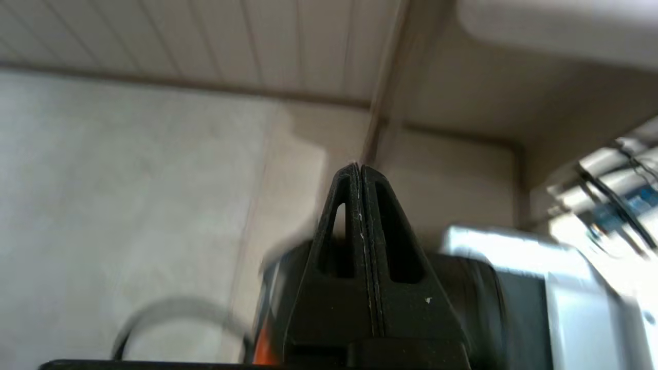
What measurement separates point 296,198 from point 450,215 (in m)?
0.483

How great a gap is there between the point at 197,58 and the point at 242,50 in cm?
16.2

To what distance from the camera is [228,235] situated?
100.1cm

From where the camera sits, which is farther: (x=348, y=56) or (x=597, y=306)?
(x=348, y=56)

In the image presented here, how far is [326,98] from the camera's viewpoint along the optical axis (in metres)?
1.124

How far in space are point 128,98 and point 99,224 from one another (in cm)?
43.4

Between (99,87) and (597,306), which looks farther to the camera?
(99,87)

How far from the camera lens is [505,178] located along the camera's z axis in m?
1.092

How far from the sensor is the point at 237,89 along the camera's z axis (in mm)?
1142

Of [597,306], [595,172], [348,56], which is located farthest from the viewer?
[595,172]

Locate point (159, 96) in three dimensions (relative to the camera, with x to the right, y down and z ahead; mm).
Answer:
(-566, -316, 1129)

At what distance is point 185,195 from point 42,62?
70.8cm

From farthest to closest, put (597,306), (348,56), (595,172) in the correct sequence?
(595,172), (348,56), (597,306)

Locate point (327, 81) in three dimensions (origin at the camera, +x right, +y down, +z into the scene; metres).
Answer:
(0.003, -0.335, 1.033)

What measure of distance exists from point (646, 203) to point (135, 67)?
1678 mm

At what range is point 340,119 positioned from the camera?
3.624 feet

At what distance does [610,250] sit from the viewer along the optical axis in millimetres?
1001

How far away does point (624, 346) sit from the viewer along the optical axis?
0.262 meters

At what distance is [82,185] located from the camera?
104.7 centimetres

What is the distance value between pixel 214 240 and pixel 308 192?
1.027 feet

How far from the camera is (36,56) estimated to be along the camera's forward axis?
1.113m

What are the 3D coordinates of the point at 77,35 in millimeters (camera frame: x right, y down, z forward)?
(-735, -457, 983)

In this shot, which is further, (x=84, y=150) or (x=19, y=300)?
(x=84, y=150)
